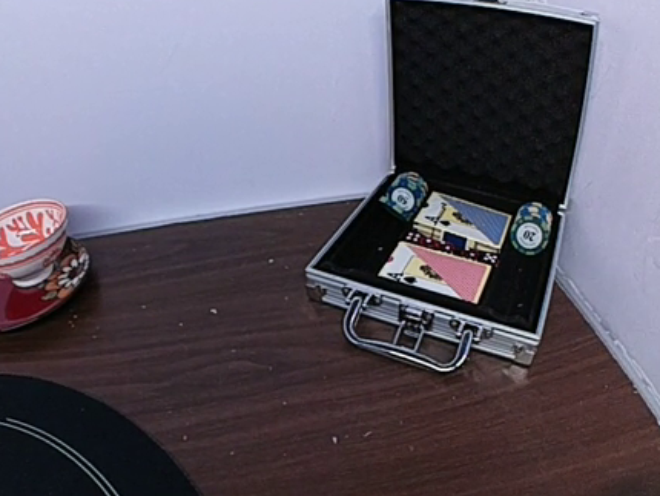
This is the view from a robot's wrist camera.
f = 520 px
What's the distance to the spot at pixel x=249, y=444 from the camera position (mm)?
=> About 341 millimetres.
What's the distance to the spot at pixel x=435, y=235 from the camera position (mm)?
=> About 506 millimetres.
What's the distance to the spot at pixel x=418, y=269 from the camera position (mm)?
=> About 458 millimetres.
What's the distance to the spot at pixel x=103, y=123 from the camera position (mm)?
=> About 528 millimetres.
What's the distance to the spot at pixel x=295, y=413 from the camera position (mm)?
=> About 363 millimetres.
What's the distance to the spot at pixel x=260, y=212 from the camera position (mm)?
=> About 594 millimetres.
